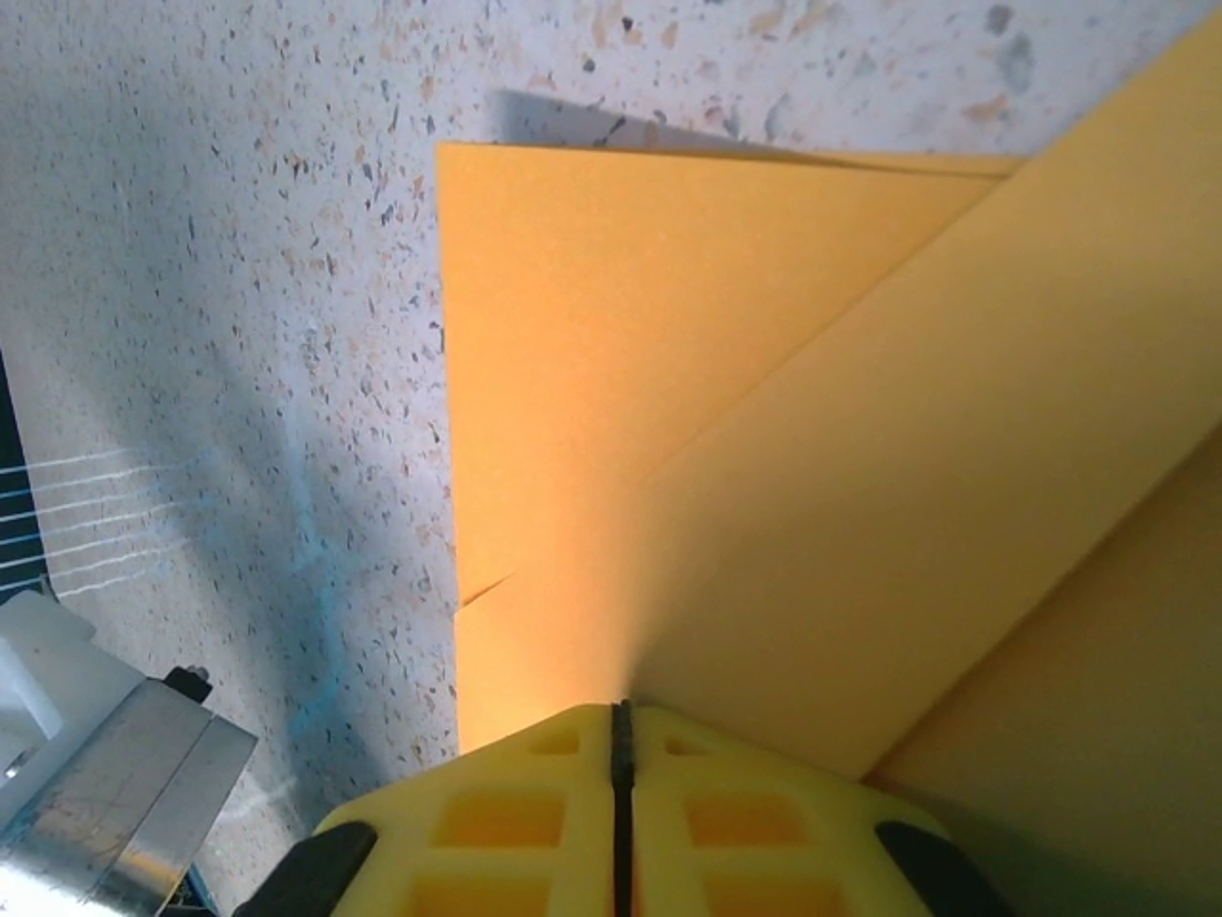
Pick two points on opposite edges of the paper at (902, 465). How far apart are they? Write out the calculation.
Actual size ≈ 2.8 cm
Edges: (810, 335), (1015, 625)
Apparent size = √((1015 − 810)² + (625 − 335)²) = 355 px
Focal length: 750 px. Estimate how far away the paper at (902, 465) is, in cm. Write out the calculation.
Distance from the camera = focal length × actual size / apparent size = 750 × 2.8 / 355 = 5.9 cm
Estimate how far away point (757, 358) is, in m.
0.068
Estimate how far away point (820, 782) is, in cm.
6.9
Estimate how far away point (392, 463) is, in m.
0.128
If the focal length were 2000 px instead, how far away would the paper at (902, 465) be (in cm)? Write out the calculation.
Distance from the camera = focal length × actual size / apparent size = 2000 × 2.8 / 355 = 15.8 cm
